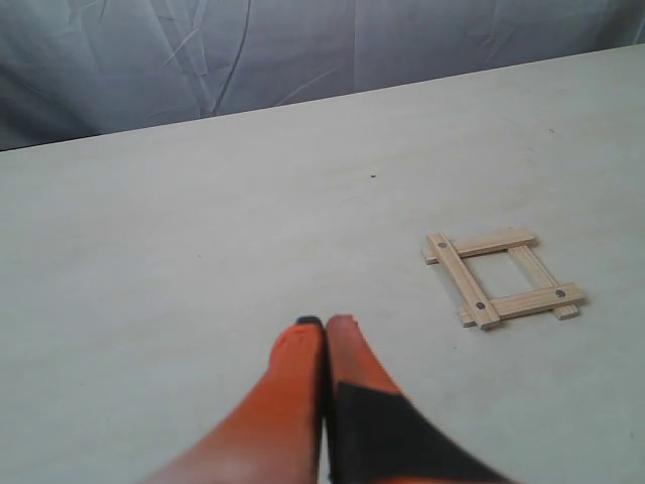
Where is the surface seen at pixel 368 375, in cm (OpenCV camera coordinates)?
(0.8, 2.8, 8.8)

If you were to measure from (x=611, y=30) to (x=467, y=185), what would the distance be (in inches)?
26.26

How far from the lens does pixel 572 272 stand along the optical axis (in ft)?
1.574

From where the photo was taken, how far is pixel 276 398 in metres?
0.080

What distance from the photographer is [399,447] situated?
0.219 ft

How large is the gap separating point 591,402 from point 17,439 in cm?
42.7

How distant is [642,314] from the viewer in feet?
1.454

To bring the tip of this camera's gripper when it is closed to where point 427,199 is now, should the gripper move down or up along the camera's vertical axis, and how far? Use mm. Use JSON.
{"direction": "up", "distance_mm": 55}

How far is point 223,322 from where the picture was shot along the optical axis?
0.438 m

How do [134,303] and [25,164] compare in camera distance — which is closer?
[134,303]

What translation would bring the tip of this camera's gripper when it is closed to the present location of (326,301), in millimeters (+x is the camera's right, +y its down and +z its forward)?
(3, 44, 334)

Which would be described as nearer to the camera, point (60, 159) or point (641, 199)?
point (641, 199)

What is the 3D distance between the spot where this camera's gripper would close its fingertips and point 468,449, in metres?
0.291

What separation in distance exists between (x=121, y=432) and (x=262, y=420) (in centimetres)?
34.8

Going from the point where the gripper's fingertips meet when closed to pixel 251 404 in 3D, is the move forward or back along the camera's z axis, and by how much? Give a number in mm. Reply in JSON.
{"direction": "back", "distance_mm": 41}

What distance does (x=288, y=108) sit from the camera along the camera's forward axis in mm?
722

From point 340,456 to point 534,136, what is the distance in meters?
0.667

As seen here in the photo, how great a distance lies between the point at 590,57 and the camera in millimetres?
844

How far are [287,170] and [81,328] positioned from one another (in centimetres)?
28.5

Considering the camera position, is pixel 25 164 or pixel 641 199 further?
pixel 25 164

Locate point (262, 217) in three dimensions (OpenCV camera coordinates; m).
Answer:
(-0.064, -0.003, 0.543)

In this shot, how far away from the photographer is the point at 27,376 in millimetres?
400

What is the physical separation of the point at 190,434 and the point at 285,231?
0.222 meters

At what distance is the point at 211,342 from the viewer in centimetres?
42.3

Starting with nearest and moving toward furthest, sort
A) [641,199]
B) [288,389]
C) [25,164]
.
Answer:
[288,389] < [641,199] < [25,164]

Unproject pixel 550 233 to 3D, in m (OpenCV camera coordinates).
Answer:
(0.240, 0.014, 0.521)

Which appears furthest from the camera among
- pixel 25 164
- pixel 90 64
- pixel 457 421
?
pixel 90 64
